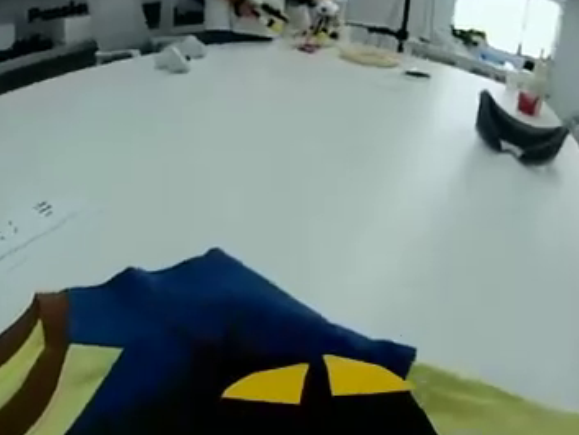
Prompt: i need the depth for pixel x=469, y=17
Tell me briefly.
Response: Its depth is about 4.32 m.

Prompt: Which is further off, pixel x=558, y=9 or pixel x=456, y=414? Tell me briefly.
Response: Farther: pixel x=558, y=9

Prompt: So which is further, pixel x=95, y=0 or pixel x=379, y=394? Tell me briefly.
Response: Pixel x=95, y=0 is the more distant one.

Prompt: Where along the depth axis is pixel x=532, y=127, counting from the camera? Tell me briefly.
Response: Roughly 0.50 m from the viewpoint.

Prompt: How far is pixel x=328, y=48 from where the picture was taken? Tell me briefly.
Response: Maybe 1.26 m.

Prompt: Give me the direct distance from pixel x=379, y=394 to pixel x=95, y=0. Tell me briefly.
Response: It's about 2.12 m.

